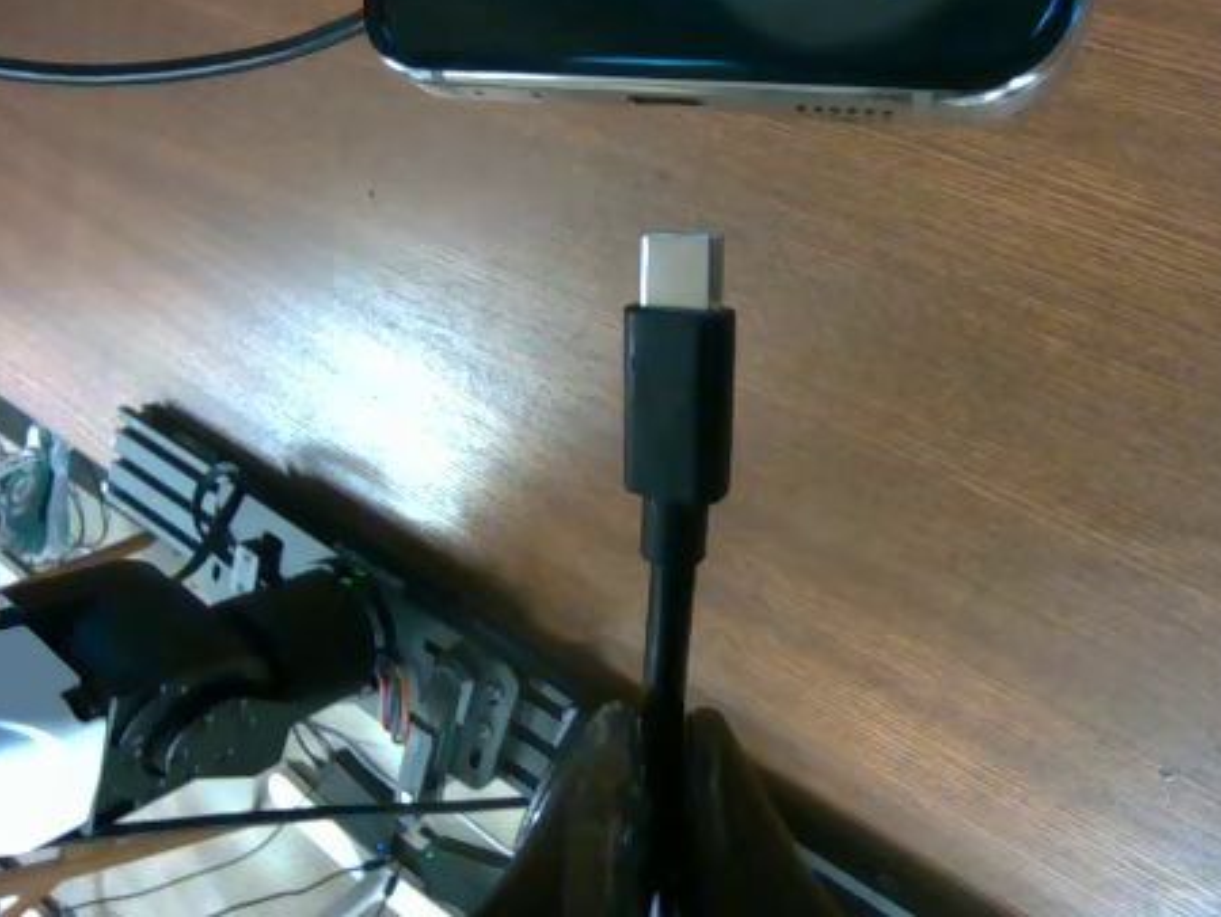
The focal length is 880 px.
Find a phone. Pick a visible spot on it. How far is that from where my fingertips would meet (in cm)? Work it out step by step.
Where the fingertips would meet: at (671, 749), depth ~ 9.5 cm
Phone: at (858, 31), depth ~ 7.6 cm
Ahead = object depth - fingertip depth = 7.6 - 9.5 = -1.9 cm
Right of the fingertips ~ 1.6 cm
Down from the fingertips ~ -6.9 cm
Distance = sqrt(ahead**2 + right**2 + down**2) = sqrt((-1.9)**2 + 1.6**2 + (-6.9)**2) = 7.3 cm
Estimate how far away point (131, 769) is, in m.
0.298
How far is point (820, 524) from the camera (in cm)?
34.1
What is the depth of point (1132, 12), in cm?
27.3
